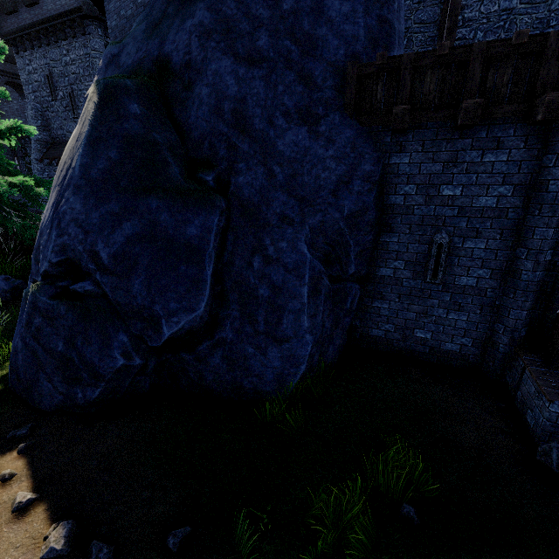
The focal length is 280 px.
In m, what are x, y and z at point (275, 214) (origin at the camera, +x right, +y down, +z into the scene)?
(-0.07, -1.22, 5.24)

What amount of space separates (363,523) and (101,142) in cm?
704

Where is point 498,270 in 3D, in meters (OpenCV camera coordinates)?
(4.08, -0.17, 5.21)

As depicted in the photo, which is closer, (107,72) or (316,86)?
(316,86)

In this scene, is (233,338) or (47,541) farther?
(233,338)

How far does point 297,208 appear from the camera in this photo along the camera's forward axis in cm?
525

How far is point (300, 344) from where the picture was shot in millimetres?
5219

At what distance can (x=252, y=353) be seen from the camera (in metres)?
5.20

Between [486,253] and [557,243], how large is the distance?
101cm

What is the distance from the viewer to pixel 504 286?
207 inches

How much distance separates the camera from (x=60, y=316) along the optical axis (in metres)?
4.91

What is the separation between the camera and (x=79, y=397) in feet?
15.9

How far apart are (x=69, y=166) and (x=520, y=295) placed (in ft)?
28.4

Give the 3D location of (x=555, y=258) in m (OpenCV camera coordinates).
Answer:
(4.77, -0.36, 4.84)

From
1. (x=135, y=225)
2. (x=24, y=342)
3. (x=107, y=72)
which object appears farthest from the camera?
(x=107, y=72)

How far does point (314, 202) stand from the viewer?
5.26 metres

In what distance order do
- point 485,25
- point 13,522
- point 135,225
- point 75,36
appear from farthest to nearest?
point 75,36 → point 485,25 → point 135,225 → point 13,522

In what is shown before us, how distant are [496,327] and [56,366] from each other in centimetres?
823

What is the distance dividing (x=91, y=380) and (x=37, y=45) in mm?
29924

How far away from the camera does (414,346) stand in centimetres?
629

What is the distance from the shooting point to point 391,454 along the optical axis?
12.3 feet

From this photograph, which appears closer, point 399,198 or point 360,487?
point 360,487

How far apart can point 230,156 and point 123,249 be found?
264cm
